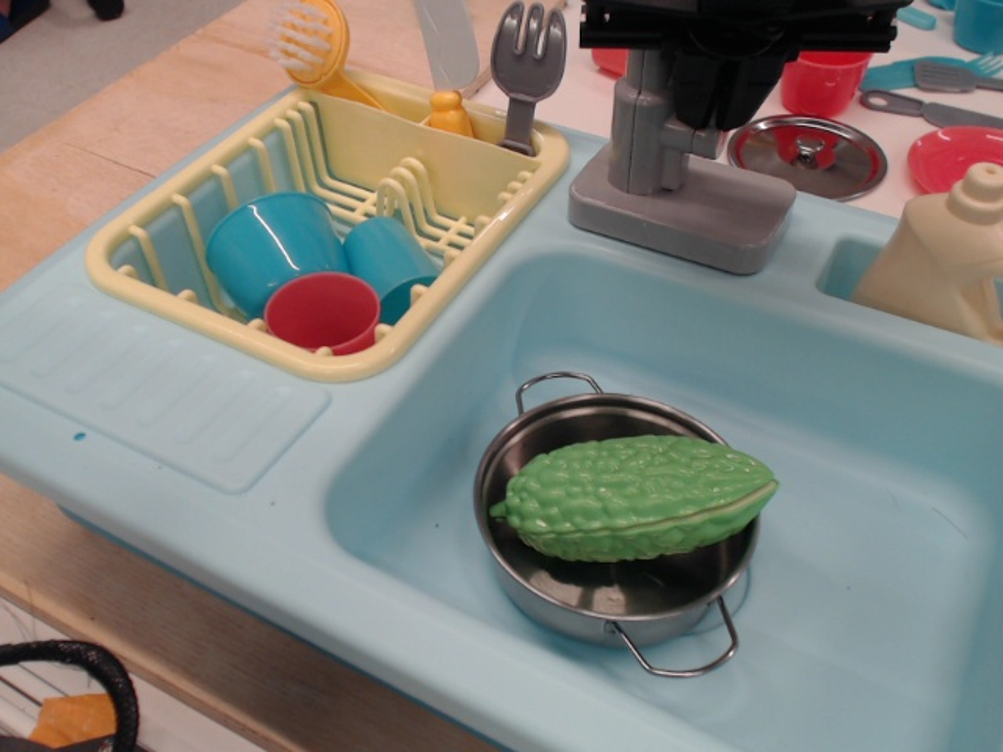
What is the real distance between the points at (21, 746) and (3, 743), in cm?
0.5
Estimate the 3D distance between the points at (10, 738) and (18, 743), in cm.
0.3
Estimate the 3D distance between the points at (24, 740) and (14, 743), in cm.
0.2
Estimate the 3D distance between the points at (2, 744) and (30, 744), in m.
0.008
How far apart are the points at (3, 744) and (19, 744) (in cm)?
0.4
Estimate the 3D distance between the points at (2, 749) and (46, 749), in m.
0.012
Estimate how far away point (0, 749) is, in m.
0.259
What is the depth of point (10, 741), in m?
0.261
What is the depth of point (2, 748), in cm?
26.0
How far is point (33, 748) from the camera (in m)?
0.259
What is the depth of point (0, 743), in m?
0.260
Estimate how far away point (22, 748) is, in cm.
25.9
